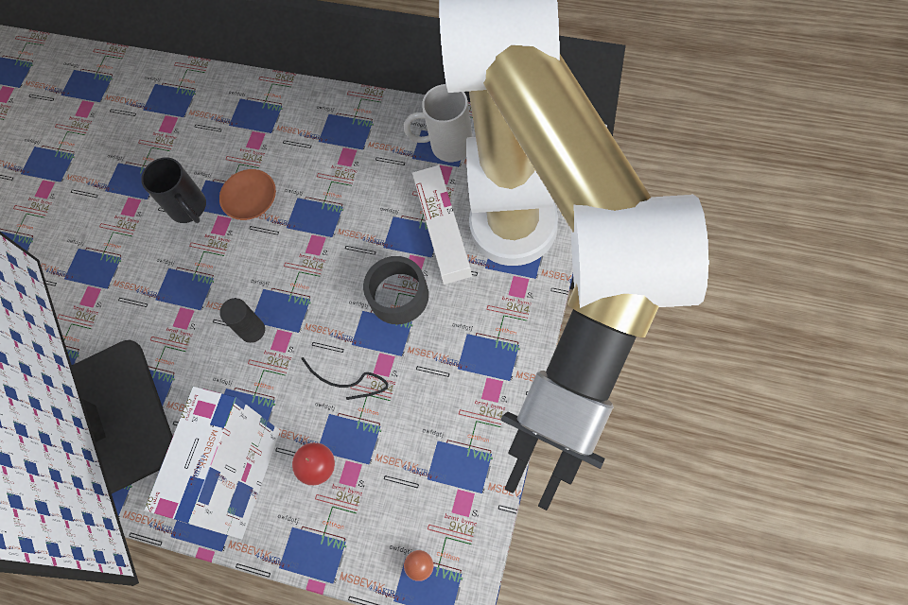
### Determine the distance from the bowl located at [247, 194] to the point at [724, 319].
A: 54 centimetres
B: 259 centimetres
C: 24 centimetres
D: 118 centimetres
D: 118 centimetres

### Which of the point at [417, 315] and the ball located at [418, 565] is the camera farther from?
A: the ball located at [418, 565]
B: the point at [417, 315]
B: the point at [417, 315]

### So how far is the ball located at [418, 565] from the box located at [214, 464]?
A: 30 centimetres
B: 52 centimetres
C: 91 centimetres
D: 160 centimetres
A: 30 centimetres

### The bowl located at [247, 194] and the box located at [214, 464]: which is further from the camera?
A: the bowl
B: the box
A: the bowl

